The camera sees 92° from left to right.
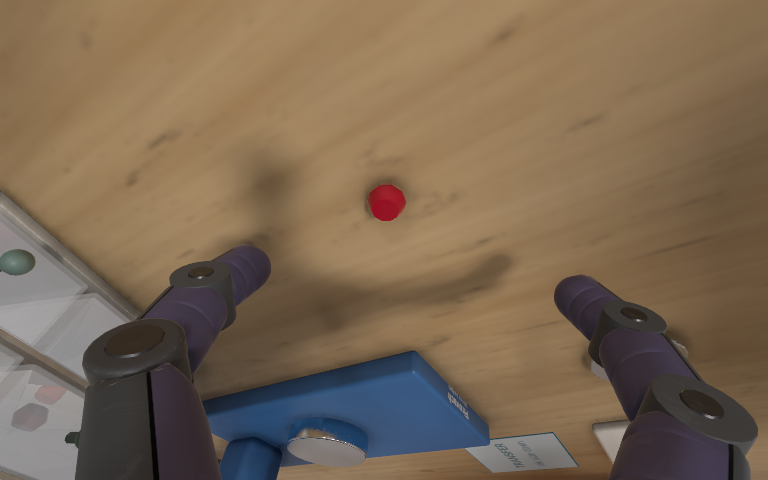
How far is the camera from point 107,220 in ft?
0.638

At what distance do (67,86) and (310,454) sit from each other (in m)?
0.302

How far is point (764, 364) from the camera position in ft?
0.725

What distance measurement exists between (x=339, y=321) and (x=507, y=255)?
0.371 ft

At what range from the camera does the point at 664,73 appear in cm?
12.1

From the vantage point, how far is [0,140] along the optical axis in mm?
166

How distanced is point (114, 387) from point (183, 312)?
2.7 centimetres

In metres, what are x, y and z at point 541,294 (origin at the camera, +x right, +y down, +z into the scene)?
(0.085, 0.029, 0.199)

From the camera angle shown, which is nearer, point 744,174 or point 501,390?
point 744,174

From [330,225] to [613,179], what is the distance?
0.124m

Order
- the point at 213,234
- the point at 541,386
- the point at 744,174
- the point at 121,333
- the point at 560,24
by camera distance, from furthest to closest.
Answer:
the point at 541,386 → the point at 213,234 → the point at 744,174 → the point at 560,24 → the point at 121,333

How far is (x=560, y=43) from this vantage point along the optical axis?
0.118 meters

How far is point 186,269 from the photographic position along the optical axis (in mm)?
115

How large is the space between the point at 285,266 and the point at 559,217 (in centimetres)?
14.1

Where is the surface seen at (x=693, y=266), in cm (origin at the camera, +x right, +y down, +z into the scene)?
(14.7, 1.3, 17.5)

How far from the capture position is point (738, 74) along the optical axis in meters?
0.119

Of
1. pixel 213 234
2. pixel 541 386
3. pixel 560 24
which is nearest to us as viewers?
pixel 560 24

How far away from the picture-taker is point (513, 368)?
0.253m

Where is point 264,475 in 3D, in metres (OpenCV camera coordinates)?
(-0.107, 0.211, 0.331)

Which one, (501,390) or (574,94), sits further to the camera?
(501,390)

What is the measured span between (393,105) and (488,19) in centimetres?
4.1

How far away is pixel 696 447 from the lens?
6.5 centimetres

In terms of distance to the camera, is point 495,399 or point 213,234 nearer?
point 213,234
